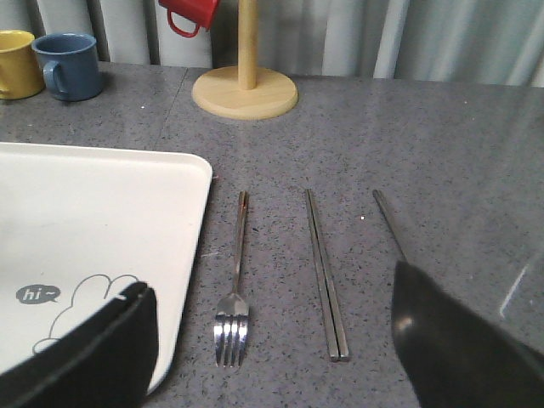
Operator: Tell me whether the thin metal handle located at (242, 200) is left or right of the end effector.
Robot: Left
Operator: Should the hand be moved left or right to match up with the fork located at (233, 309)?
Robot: Left
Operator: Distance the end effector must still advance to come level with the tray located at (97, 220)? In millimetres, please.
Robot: 251 mm
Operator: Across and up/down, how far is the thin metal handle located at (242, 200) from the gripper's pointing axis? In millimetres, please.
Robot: 32 mm left / 80 mm down
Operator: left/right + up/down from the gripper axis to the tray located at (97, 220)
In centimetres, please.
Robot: 16.1 cm left / 8.6 cm down
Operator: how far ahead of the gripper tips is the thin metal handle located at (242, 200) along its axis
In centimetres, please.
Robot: 28.8 cm
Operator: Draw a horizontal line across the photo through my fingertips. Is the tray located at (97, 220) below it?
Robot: No
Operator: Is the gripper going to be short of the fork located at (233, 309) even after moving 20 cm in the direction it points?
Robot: No
